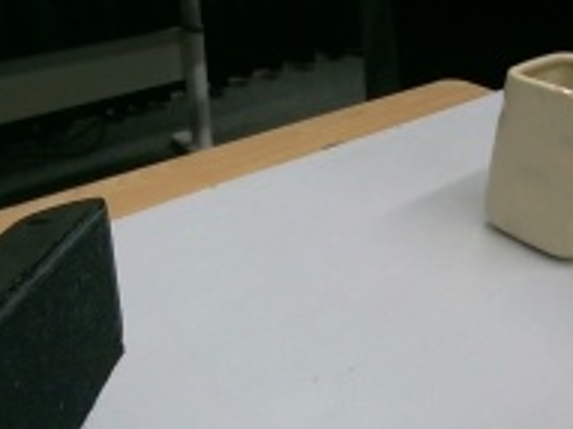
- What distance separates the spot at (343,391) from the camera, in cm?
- 31.3 centimetres
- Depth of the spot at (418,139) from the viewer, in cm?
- 58.1 centimetres
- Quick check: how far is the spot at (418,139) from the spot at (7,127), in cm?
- 183.5 centimetres
